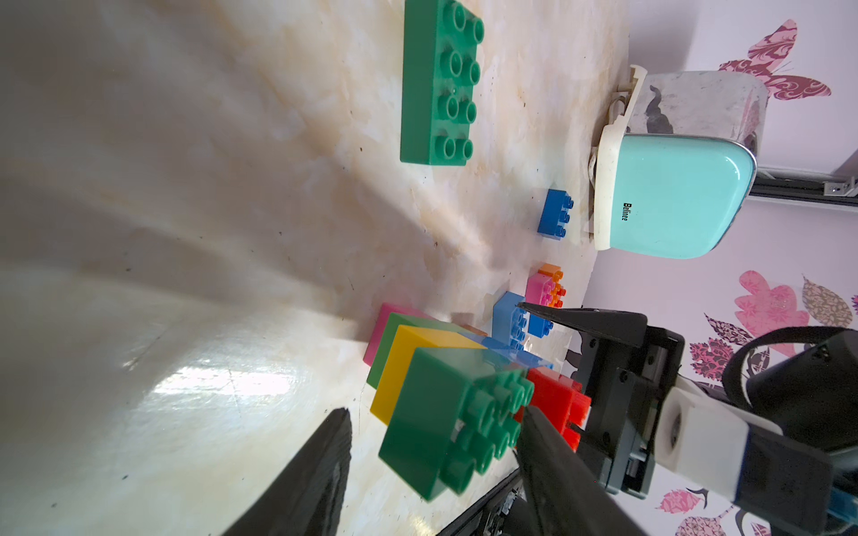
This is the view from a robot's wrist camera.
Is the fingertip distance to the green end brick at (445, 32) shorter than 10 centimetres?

no

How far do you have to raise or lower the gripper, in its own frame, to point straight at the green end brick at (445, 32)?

up by 11.0 centimetres

